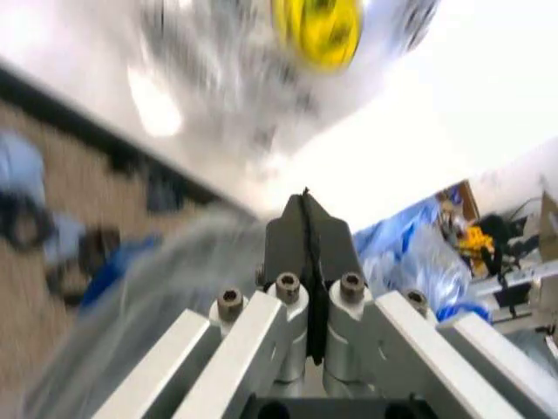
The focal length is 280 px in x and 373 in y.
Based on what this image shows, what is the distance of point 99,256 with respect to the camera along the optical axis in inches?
15.81

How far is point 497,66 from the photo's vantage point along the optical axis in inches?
15.87

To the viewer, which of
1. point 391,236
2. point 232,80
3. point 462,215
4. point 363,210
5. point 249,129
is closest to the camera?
point 232,80

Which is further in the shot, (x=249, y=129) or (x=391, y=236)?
(x=391, y=236)

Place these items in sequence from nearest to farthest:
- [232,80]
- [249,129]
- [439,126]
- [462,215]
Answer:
[232,80] → [249,129] → [439,126] → [462,215]

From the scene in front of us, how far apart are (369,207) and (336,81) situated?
0.394 metres

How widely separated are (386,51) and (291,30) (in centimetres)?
12.3

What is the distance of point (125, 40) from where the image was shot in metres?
0.255

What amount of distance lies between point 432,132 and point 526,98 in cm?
14.0

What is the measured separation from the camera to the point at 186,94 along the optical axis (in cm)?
28.8

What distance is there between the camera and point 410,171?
0.580 meters

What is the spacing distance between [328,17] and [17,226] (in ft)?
1.297

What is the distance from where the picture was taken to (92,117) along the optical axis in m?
0.398

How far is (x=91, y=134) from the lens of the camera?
0.413 meters

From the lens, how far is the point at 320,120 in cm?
39.0

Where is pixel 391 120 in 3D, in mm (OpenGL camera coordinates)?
(188, 114, -462)

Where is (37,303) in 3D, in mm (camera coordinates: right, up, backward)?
(-288, -80, -339)

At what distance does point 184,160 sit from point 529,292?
2.783 m

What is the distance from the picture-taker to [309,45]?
10.75 inches

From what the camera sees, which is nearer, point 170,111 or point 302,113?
point 170,111

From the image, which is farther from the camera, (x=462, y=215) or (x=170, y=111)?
(x=462, y=215)

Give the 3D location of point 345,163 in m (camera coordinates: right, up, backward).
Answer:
(0.129, 0.071, -0.534)

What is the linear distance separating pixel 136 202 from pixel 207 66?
0.274m
